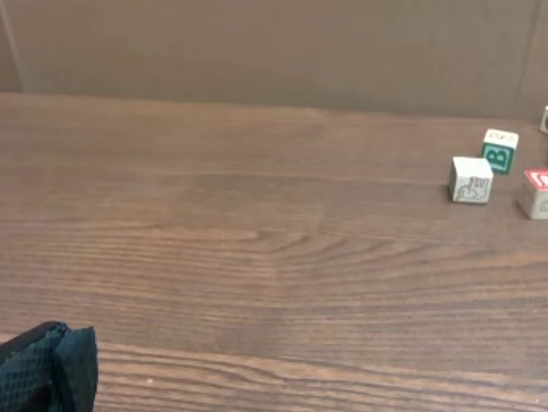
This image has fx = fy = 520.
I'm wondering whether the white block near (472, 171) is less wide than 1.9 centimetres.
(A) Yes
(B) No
(B) No
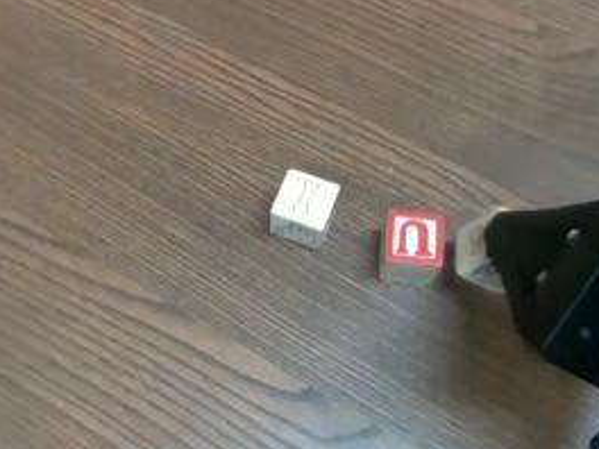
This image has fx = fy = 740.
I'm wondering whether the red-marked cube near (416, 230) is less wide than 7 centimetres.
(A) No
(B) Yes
(B) Yes
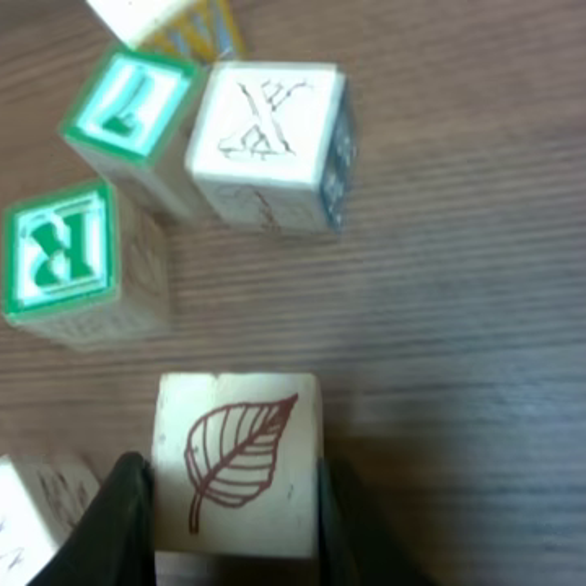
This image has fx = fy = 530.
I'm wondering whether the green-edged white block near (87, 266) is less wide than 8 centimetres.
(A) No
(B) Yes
(B) Yes
